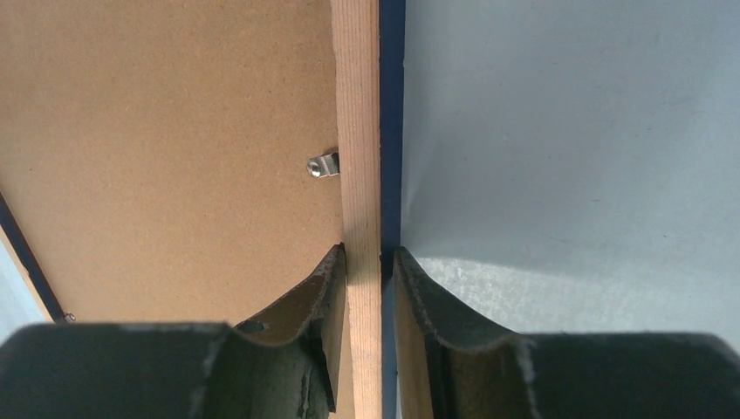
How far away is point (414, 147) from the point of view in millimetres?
132

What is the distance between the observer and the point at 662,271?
0.373ft

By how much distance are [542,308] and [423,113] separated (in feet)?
0.270

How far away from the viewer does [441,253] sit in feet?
0.476

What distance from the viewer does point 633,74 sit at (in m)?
0.097

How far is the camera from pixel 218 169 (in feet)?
0.574

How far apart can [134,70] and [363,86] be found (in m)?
0.125

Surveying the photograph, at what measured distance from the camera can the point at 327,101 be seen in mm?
136

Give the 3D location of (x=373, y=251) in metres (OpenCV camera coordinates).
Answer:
(0.000, 0.016, 0.140)

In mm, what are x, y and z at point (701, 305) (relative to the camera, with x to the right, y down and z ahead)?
(100, 29, 113)

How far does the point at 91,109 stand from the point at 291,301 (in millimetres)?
190

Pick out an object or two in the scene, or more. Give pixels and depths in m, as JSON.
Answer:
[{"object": "backing board", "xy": [174, 131], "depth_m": 0.178}]

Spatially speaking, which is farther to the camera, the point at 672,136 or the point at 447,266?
the point at 447,266

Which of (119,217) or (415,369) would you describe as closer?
(415,369)

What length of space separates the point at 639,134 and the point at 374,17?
80 millimetres

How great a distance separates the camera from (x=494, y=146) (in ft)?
0.393

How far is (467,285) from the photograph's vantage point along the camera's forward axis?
147mm
